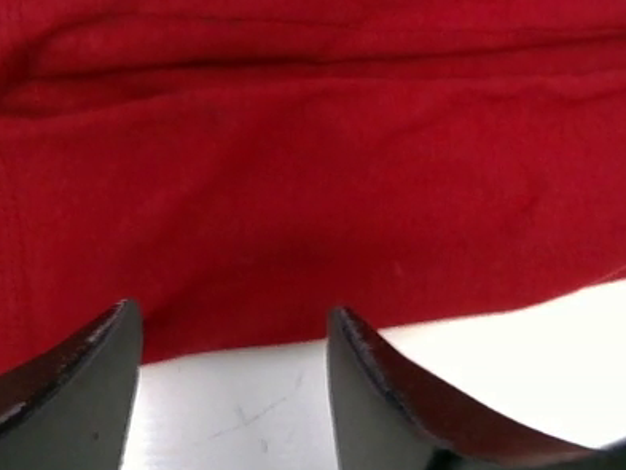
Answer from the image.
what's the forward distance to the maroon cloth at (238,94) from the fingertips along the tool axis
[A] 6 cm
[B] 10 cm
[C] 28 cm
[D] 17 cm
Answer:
B
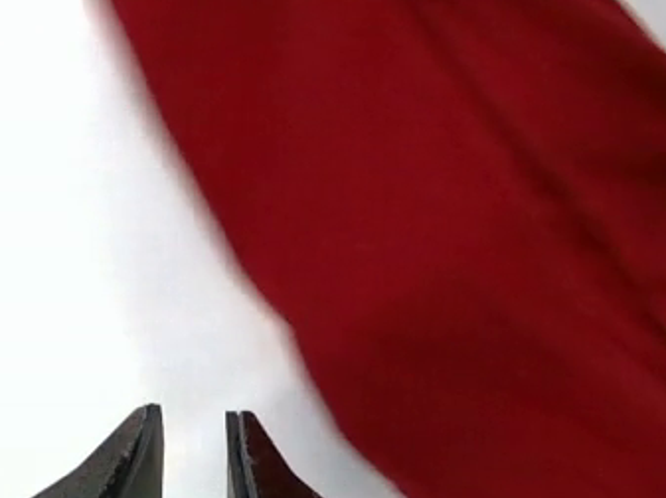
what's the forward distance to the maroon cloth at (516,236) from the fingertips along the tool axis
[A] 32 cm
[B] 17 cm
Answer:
B
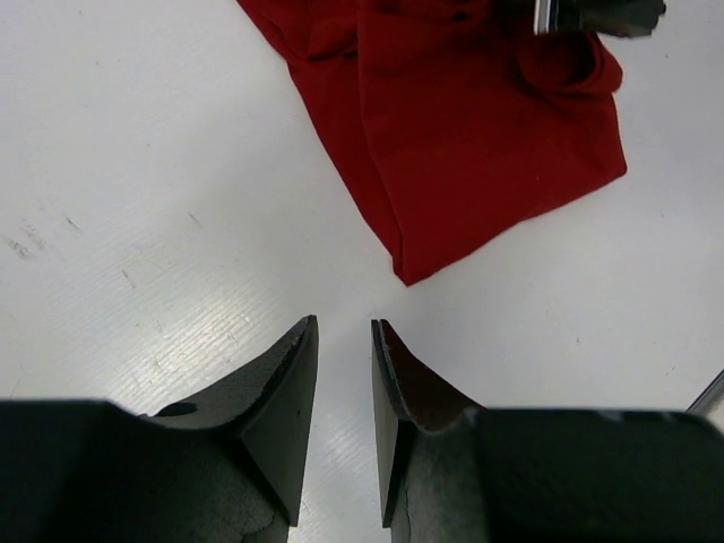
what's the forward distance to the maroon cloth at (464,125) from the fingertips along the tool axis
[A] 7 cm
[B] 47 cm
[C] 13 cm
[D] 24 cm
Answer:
D
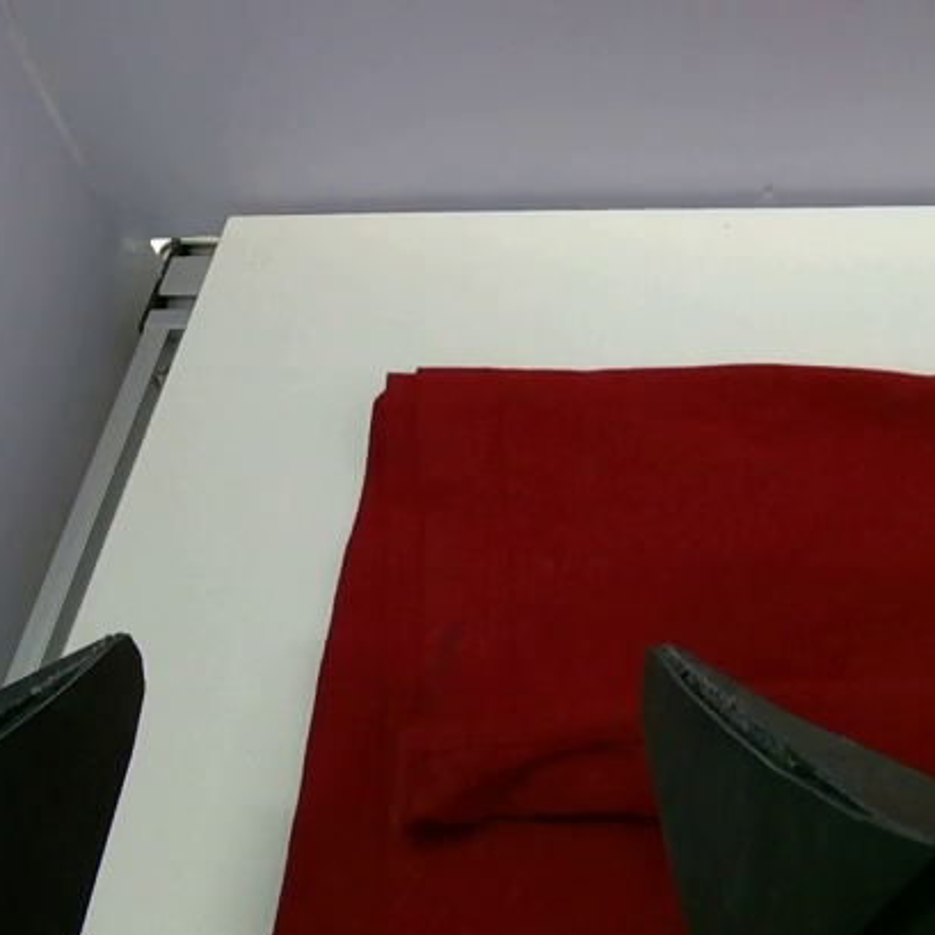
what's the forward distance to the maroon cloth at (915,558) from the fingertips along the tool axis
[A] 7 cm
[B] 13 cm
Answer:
A
